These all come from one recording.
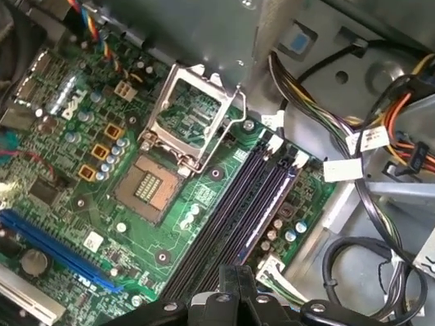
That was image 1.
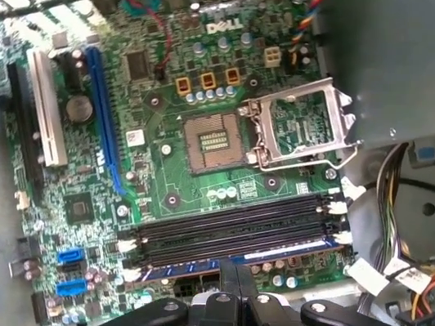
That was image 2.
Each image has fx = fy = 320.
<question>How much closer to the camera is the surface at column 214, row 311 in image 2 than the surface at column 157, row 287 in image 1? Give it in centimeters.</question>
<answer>13.8</answer>
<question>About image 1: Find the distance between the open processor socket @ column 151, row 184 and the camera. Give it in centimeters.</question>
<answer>24.3</answer>
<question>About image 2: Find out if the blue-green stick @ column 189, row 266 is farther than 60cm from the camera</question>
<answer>No.</answer>
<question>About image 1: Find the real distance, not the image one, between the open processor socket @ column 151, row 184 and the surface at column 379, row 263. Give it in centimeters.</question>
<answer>18.6</answer>
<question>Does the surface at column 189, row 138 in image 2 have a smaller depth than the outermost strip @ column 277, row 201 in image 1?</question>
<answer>No.</answer>
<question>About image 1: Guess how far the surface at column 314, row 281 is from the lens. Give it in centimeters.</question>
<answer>24.8</answer>
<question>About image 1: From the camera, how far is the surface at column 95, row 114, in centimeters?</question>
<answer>24.8</answer>
